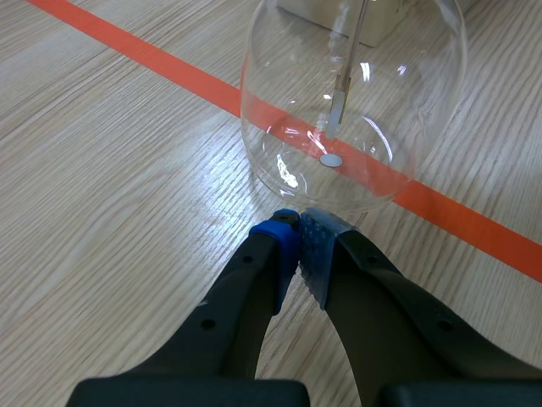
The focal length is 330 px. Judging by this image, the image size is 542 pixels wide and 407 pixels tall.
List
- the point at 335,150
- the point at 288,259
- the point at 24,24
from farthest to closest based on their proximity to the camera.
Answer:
1. the point at 24,24
2. the point at 335,150
3. the point at 288,259

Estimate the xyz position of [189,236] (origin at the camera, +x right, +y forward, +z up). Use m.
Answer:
(-0.042, 0.166, -0.013)

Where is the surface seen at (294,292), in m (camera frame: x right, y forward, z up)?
(0.009, 0.153, -0.037)

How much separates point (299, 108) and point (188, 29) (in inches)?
4.58

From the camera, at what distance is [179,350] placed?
72 mm

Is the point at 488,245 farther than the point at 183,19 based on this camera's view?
No

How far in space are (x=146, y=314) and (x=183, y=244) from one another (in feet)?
0.12

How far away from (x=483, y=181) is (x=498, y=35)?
143 mm

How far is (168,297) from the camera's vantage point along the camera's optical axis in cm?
15.2

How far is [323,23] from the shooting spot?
24.9 centimetres

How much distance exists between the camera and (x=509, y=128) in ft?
0.66

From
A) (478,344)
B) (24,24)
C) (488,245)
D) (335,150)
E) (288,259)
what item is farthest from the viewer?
(24,24)

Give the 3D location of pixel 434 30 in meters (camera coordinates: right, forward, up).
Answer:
(0.121, 0.249, 0.137)

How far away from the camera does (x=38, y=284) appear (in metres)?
0.15

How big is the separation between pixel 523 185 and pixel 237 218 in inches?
6.21

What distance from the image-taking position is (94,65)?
0.23m

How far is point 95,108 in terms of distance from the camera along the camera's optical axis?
0.21 m

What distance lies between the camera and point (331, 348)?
0.464ft

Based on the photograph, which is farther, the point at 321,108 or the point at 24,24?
the point at 24,24

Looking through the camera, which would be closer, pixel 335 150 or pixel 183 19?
pixel 335 150

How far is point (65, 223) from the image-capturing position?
6.67 inches

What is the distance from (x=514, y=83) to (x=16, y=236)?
0.31 meters
